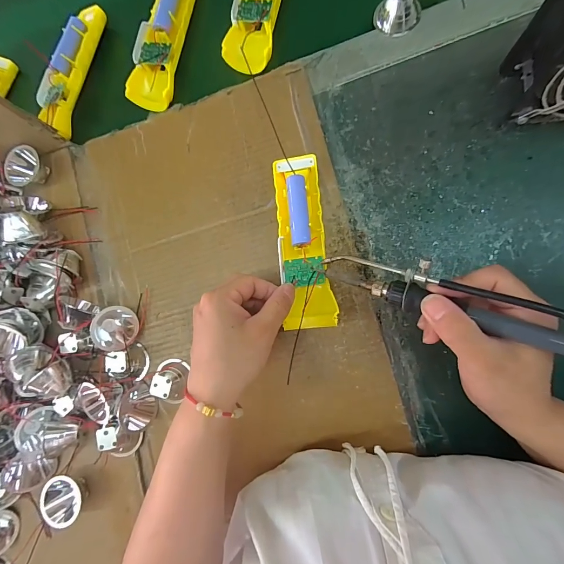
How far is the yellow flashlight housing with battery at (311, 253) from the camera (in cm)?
29.2
